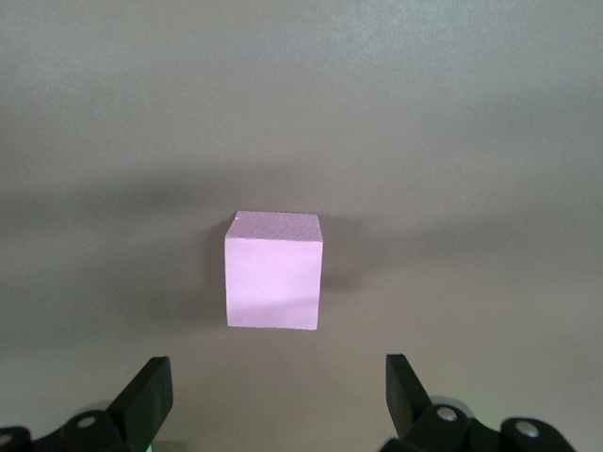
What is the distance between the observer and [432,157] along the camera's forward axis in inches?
10.20

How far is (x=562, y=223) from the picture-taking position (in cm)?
27.8

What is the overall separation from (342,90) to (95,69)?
6.38 inches

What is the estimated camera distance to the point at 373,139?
254 mm

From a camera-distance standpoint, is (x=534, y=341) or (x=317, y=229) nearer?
(x=317, y=229)

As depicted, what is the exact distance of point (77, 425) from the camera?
10.1 centimetres

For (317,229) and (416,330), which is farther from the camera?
(416,330)

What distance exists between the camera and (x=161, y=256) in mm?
278

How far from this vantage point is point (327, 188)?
10.41 inches

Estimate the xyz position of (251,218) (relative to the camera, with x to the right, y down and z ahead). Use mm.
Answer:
(-36, -6, 248)

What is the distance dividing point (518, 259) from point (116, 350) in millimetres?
337

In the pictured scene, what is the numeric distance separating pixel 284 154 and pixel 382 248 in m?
0.102

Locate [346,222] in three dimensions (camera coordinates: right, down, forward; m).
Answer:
(0.032, -0.004, 0.273)

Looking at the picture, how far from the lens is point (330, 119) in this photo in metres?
0.249

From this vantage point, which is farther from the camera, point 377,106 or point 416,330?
point 416,330

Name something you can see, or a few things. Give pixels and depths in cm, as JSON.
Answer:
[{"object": "block", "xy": [274, 269], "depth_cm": 21.3}]

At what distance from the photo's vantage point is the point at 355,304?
0.970 ft

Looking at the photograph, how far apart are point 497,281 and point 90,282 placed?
32.3 cm
